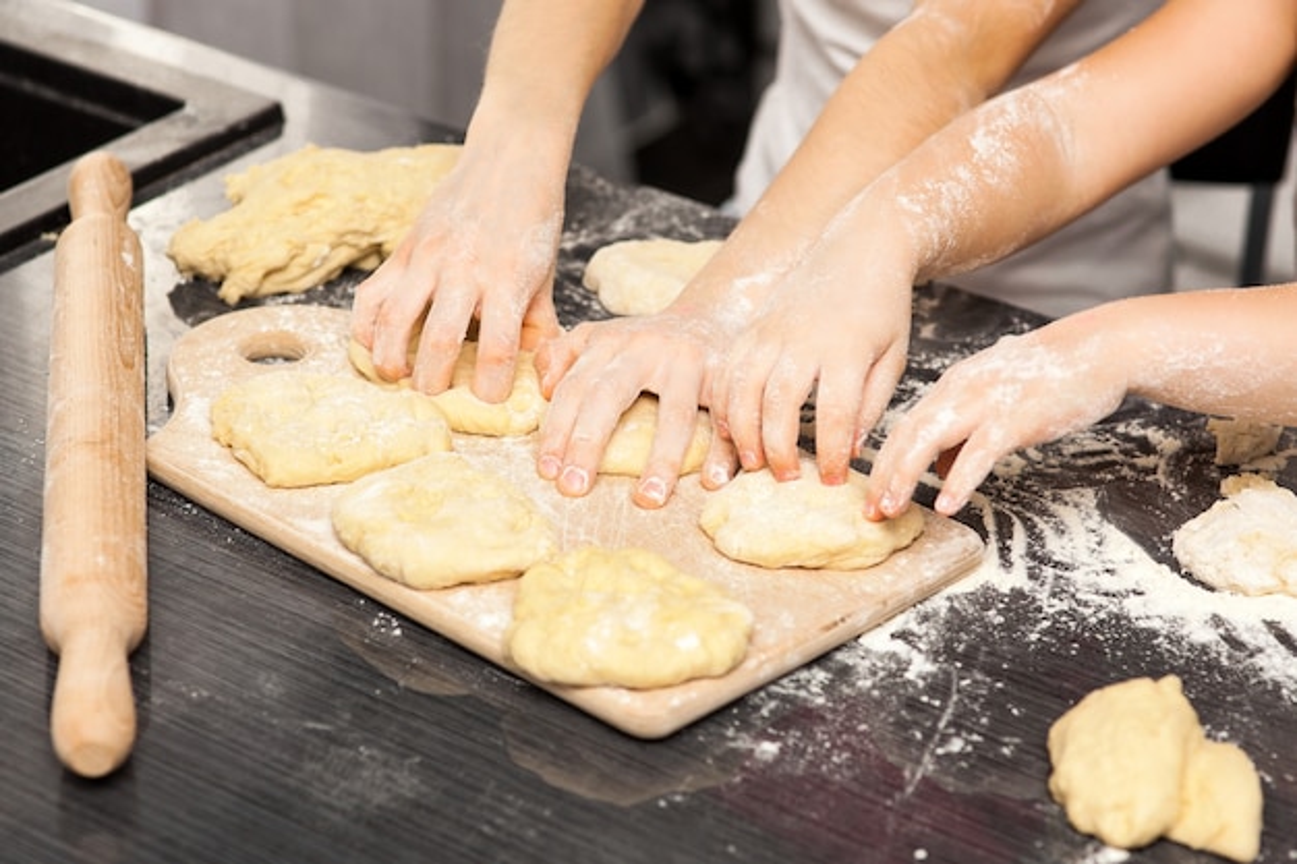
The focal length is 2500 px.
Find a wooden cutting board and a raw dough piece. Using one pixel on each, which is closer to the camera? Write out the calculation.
Wooden cutting board: at (595, 516), depth ≈ 136.1 cm
Raw dough piece: at (309, 218), depth ≈ 160.5 cm
Depths: 136.1 < 160.5
Answer: wooden cutting board
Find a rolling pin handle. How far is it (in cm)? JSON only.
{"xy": [92, 705], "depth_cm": 118.6}
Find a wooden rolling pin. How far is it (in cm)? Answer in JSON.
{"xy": [96, 477], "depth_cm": 132.4}
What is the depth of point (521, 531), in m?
1.31
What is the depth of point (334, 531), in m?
1.33
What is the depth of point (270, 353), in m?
1.53
